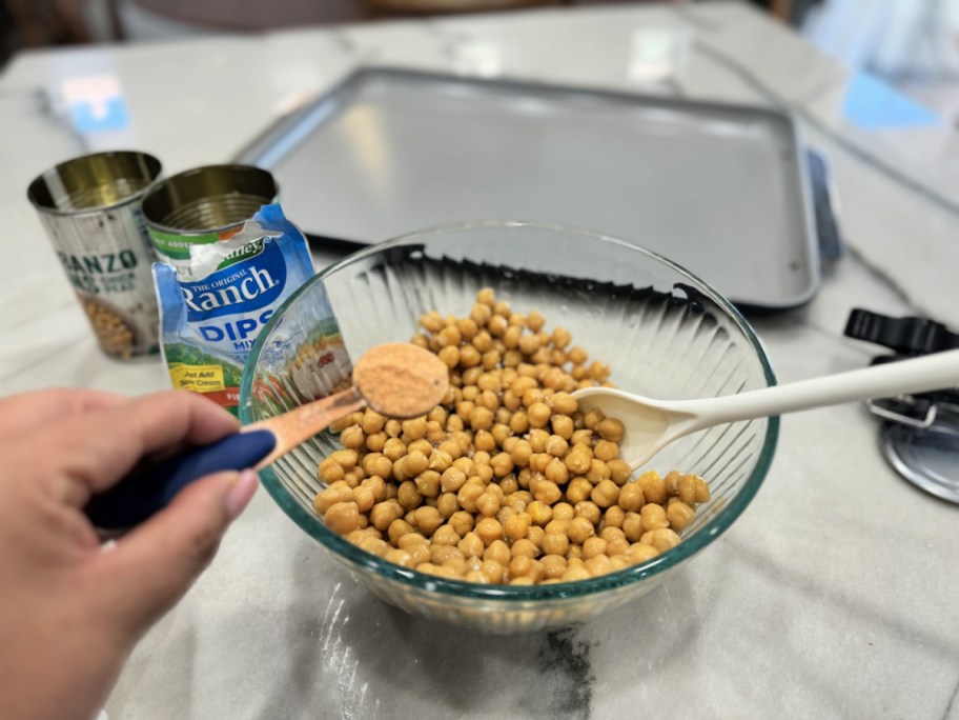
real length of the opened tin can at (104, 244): 4 inches
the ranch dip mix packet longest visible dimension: 4 inches
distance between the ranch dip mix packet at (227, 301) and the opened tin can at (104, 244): 4 inches
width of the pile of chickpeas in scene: 7 inches
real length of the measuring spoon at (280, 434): 6 inches
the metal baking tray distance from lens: 26 inches
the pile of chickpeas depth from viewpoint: 16 inches
